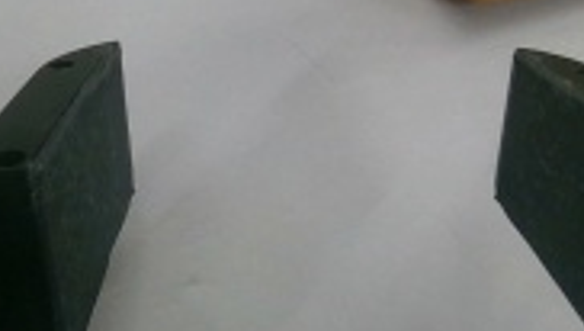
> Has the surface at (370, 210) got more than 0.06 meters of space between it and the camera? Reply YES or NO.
YES
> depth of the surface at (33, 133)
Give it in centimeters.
Approximately 6.6 centimeters
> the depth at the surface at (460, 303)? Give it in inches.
Approximately 5.0 inches
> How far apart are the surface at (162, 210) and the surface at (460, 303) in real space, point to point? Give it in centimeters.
Approximately 5.6 centimeters
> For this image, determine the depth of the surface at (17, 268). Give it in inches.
Approximately 2.5 inches
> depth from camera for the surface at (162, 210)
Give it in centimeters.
Approximately 11.9 centimeters
